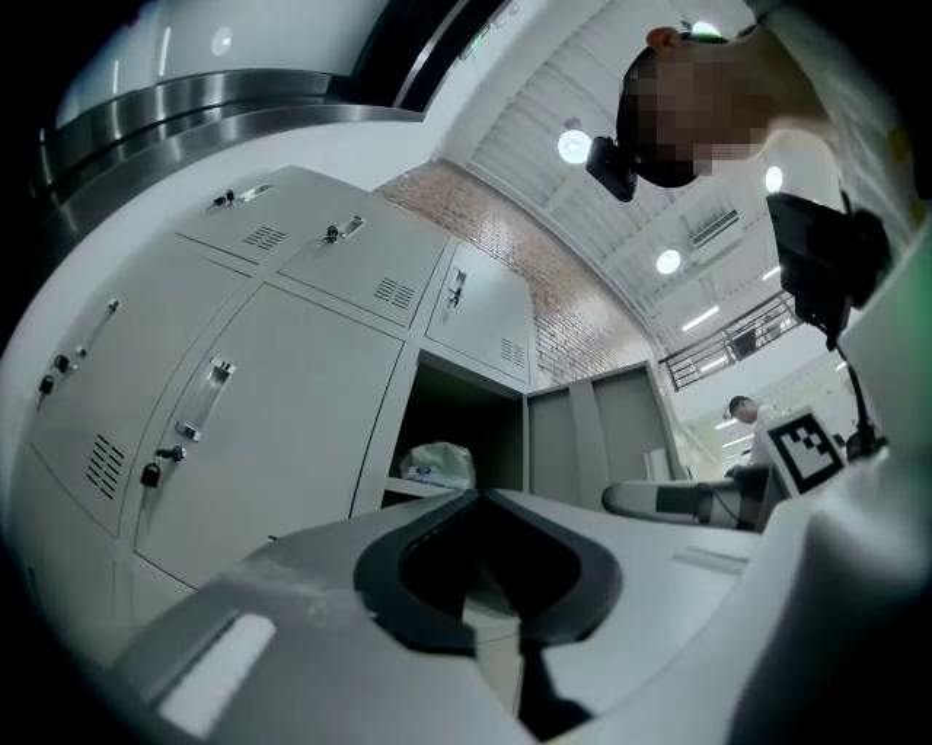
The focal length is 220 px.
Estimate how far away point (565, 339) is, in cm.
157.5
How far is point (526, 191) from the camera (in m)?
3.05
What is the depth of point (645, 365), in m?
0.32
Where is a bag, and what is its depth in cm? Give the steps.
Pixel: (437, 463)
Opposite edges: (405, 456), (475, 470)
Span in the image = √((475 − 405)² + (470 − 456)²) = 71 px
Real span ≈ 13.6 cm
Depth = focal length × real span ÷ span in the image = 220 × 13.6 ÷ 71 = 42.1 cm
